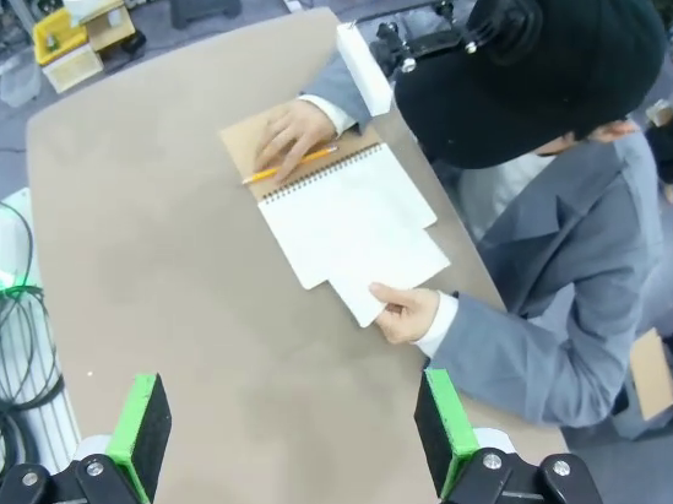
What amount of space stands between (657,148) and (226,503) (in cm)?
192.2

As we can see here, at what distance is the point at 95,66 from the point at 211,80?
1481mm

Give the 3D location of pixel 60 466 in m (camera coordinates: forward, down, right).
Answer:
(0.581, 0.352, -0.462)

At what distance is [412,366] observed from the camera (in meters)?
0.54

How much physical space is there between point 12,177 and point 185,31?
102.6 cm

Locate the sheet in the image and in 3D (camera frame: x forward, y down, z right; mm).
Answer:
(392, 271), at (582, 25, 74)

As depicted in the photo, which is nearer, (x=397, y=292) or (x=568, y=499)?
(x=568, y=499)

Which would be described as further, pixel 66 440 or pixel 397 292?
pixel 66 440

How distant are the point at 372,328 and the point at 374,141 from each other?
0.899 ft

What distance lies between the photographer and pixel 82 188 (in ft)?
1.98

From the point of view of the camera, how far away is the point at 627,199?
16.61 inches

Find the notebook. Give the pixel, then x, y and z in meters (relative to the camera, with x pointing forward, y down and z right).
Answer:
(334, 206), at (0.606, -0.062, -0.003)

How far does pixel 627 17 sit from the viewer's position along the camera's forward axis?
0.844ft

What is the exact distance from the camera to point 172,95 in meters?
0.67

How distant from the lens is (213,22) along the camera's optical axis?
6.111 ft

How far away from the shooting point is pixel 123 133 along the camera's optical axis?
638 mm

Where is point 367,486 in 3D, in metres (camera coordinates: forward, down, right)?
(0.487, 0.282, 0.038)

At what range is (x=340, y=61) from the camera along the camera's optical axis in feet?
2.08

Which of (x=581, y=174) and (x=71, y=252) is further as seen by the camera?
(x=71, y=252)
